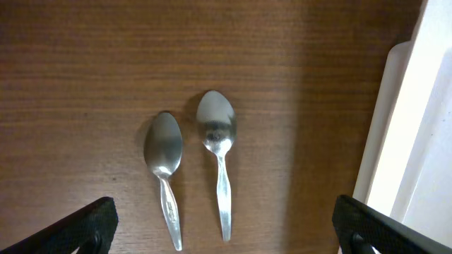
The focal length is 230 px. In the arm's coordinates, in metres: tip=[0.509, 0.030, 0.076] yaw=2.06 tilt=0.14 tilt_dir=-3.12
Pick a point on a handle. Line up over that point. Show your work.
Handle: pixel (167, 197)
Where the gripper would land: (219, 140)
Offset right in the image ≈ -0.041 m
Offset up in the image ≈ -0.049 m
Image right, in the arm's axes = (cos(yaw), sin(yaw)) = (cos(2.06), sin(2.06)) = (-0.470, 0.883)
Image up, in the arm's axes = (-sin(yaw), cos(yaw)) = (-0.883, -0.470)
Move = offset right × image right + offset up × image up = -0.041 × (-0.470, 0.883) + (-0.049) × (-0.883, -0.470) = (0.063, -0.013) m
Goal = tip + move = (0.509, 0.030) + (0.063, -0.013) = (0.572, 0.017) m
Distance to move = √(0.063² + (-0.013)²) = 0.064 m
Lined up before moving (within 0.02 m)? 0.064 ≥ 0.02, so no
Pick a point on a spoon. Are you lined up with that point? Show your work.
Spoon: pixel (215, 115)
Where the gripper would land: (219, 140)
Offset right in the image ≈ -0.002 m
Offset up in the image ≈ 0.017 m
Image right, in the arm's axes = (cos(yaw), sin(yaw)) = (cos(2.06), sin(2.06)) = (-0.470, 0.883)
Image up, in the arm's axes = (-sin(yaw), cos(yaw)) = (-0.883, -0.470)
Move = offset right × image right + offset up × image up = -0.002 × (-0.470, 0.883) + 0.017 × (-0.883, -0.470) = (-0.014, -0.010) m
Goal = tip + move = (0.509, 0.030) + (-0.014, -0.010) = (0.495, 0.020) m
Distance to move = √((-0.014)² + (-0.010)²) = 0.017 m
Lined up (within 0.02 m)? 0.017 < 0.02, so yes
